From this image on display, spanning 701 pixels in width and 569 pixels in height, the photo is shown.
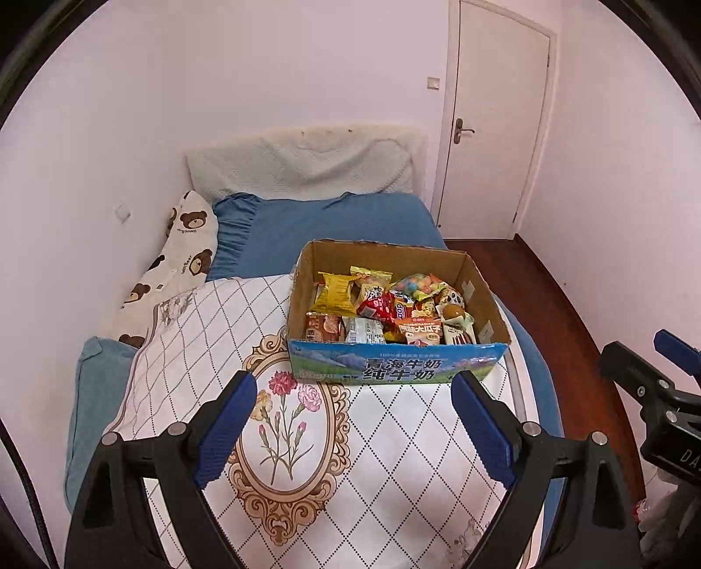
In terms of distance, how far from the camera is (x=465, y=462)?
0.33 meters

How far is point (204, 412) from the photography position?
0.08 metres

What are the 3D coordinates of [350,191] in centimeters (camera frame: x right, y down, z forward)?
(-1.4, -67.2, 164.6)

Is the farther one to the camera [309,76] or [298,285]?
[309,76]

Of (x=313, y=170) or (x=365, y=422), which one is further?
(x=313, y=170)

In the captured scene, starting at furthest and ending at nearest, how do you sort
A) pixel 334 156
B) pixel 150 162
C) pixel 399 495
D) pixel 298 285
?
pixel 334 156
pixel 150 162
pixel 298 285
pixel 399 495

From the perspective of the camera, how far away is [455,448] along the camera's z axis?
350 mm

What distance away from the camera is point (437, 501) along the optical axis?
0.30m

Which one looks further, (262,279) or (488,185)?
(488,185)

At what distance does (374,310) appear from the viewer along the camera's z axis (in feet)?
1.52

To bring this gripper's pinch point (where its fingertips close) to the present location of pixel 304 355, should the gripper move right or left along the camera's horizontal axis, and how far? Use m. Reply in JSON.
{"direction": "left", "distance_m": 0.066}

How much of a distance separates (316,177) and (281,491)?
1.63 metres

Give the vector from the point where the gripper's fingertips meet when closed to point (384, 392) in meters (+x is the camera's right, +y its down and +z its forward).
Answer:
(0.051, 0.123, 0.287)

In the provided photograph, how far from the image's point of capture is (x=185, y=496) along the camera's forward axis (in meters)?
0.04

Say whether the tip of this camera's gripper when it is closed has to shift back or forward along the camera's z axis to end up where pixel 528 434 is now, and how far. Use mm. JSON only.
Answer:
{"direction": "back", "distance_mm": 65}

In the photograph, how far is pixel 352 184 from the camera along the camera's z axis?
1.62 metres

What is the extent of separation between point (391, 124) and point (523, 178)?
46.31 inches

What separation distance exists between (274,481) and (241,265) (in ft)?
3.50

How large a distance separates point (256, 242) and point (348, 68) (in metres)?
1.17

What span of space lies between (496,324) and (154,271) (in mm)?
1385

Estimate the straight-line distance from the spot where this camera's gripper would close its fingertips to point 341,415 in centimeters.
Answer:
31.4

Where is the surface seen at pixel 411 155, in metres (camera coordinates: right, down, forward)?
(0.368, -0.885, 1.516)

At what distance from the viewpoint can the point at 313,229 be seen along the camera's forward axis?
1.40 meters

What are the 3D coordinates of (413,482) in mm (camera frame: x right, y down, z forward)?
(90, 275, 320)

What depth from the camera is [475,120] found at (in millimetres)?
1403

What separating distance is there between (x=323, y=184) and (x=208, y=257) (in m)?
0.84

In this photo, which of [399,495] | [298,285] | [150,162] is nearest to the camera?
[399,495]
